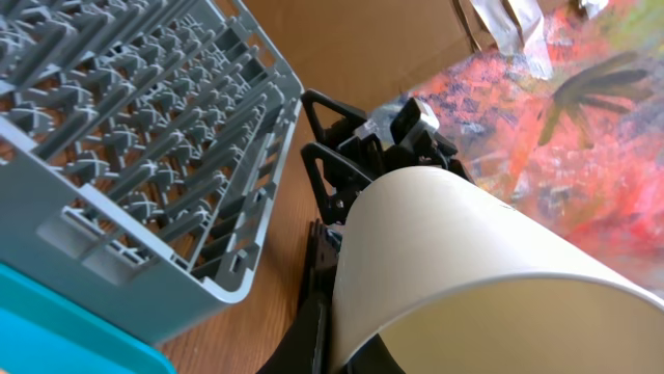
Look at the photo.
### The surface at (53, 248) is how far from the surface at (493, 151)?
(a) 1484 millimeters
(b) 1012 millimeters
(b) 1012 millimeters

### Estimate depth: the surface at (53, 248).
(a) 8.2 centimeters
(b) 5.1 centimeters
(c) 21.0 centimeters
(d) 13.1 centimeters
(c) 21.0 centimeters

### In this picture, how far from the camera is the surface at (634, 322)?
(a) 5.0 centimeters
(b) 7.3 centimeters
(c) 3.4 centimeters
(b) 7.3 centimeters

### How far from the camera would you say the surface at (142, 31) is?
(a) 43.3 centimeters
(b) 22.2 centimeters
(a) 43.3 centimeters

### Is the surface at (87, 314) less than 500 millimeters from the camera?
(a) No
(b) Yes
(b) Yes

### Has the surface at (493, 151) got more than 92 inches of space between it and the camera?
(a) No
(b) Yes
(a) No

